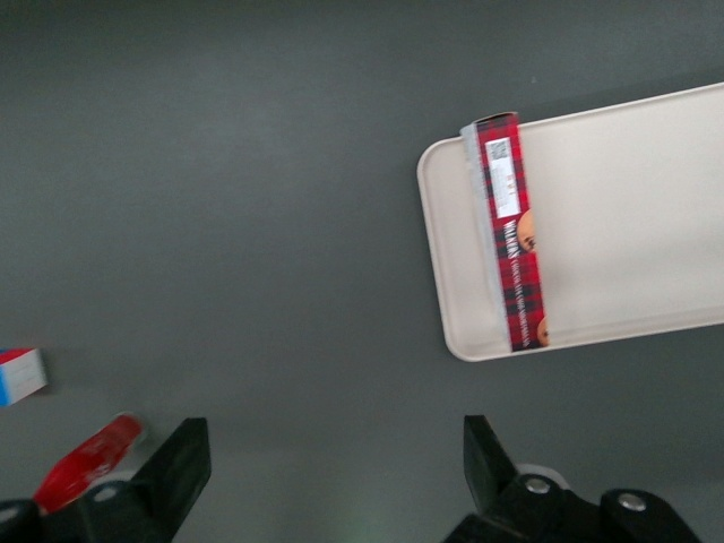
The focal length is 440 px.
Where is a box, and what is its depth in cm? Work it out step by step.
Position in the image: (20, 364)
Opposite edges: (23, 348), (23, 397)
Size in the image = 397 − 348 = 49 px
True size ≈ 6.0 cm
Depth = focal length × true size / size in the image = 440 × 6.0 / 49 = 53.9 cm
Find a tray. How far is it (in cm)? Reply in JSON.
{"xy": [625, 178], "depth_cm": 47.6}
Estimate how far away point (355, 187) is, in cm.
50.0
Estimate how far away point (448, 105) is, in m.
0.476
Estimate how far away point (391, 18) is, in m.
0.463
